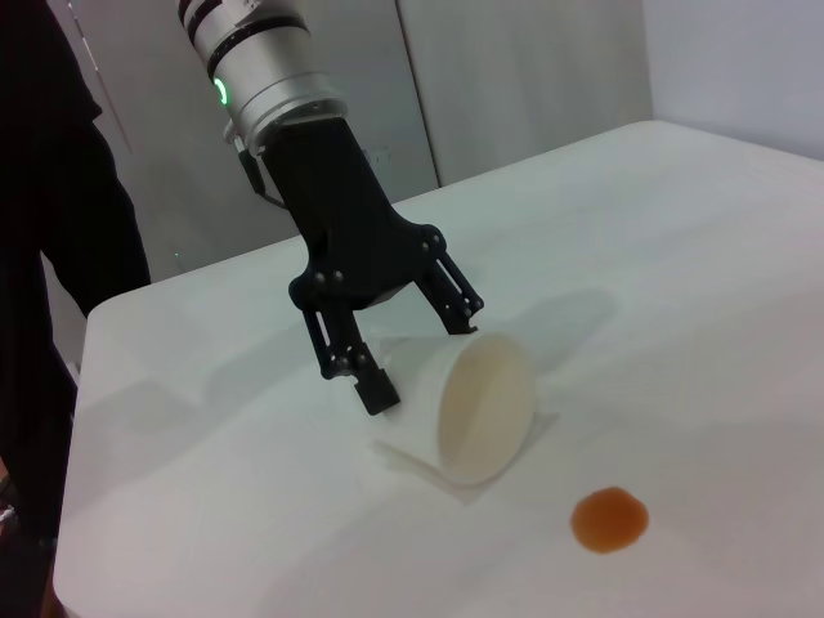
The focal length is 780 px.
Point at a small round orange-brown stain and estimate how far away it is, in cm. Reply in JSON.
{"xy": [608, 519], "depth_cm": 33.9}
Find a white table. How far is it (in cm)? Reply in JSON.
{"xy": [721, 246], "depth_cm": 54.5}
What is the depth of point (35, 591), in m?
1.39
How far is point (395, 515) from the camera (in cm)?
37.0
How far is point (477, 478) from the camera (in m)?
0.38
